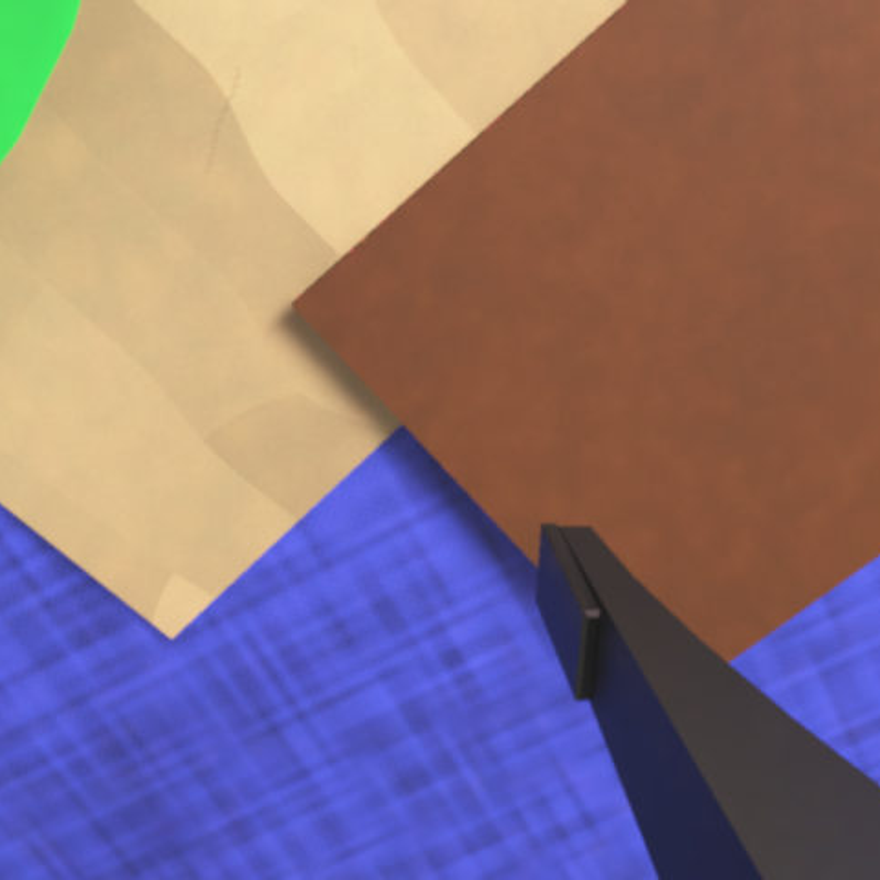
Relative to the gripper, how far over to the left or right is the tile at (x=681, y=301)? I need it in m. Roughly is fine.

Right 0.07 m

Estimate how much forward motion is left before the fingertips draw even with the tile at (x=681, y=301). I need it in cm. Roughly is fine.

Around 4 cm

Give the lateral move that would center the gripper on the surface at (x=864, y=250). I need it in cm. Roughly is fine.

Right 9 cm

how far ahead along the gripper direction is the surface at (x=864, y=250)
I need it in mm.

Around 36 mm

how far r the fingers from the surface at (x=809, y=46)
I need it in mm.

Around 106 mm

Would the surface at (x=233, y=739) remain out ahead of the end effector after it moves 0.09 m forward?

No

